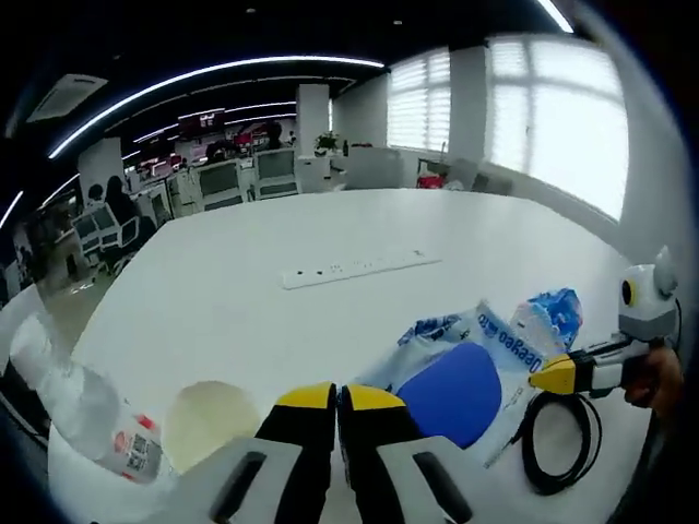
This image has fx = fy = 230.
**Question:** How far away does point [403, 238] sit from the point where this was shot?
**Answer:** It's roughly 0.494 m from the lens.

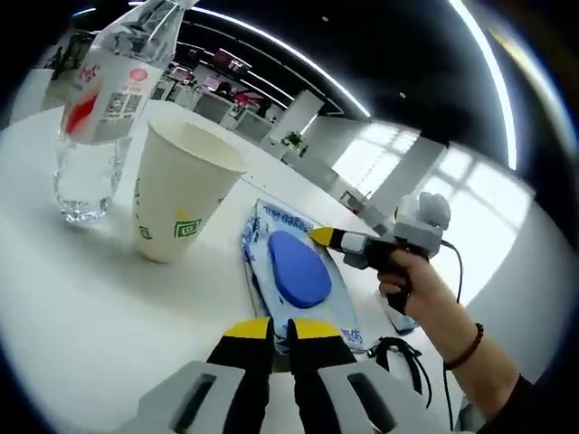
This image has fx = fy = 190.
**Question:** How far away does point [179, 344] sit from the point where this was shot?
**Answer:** It's roughly 0.081 m from the lens.

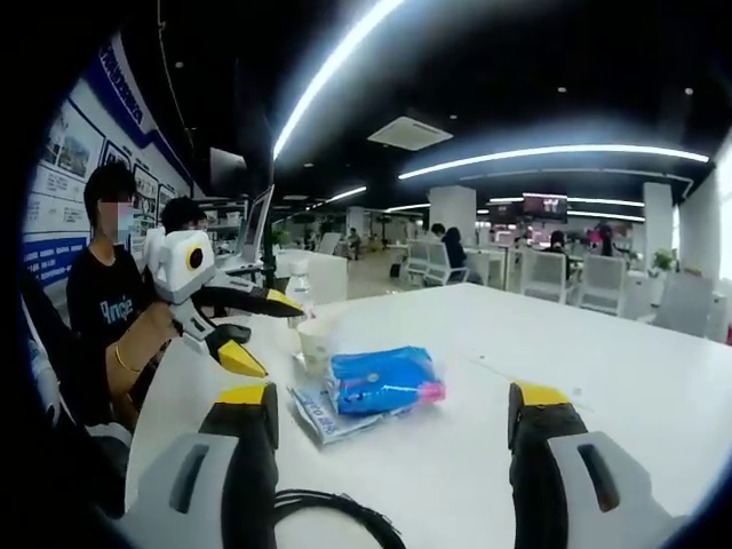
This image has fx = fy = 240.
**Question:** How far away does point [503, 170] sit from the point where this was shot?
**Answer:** It's roughly 4.616 m from the lens.

